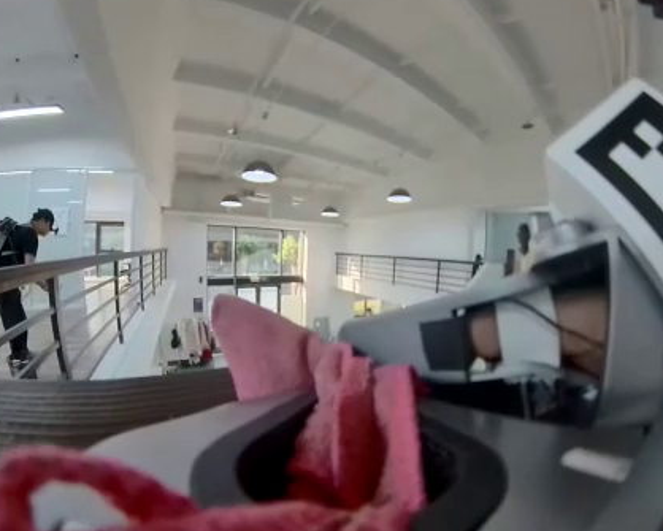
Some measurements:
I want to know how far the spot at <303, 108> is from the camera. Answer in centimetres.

348.9 cm

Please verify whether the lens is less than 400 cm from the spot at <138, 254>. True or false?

True

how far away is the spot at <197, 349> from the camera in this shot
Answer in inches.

243.0 in

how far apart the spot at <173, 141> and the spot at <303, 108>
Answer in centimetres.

292.9 cm

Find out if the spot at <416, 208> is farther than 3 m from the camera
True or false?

True

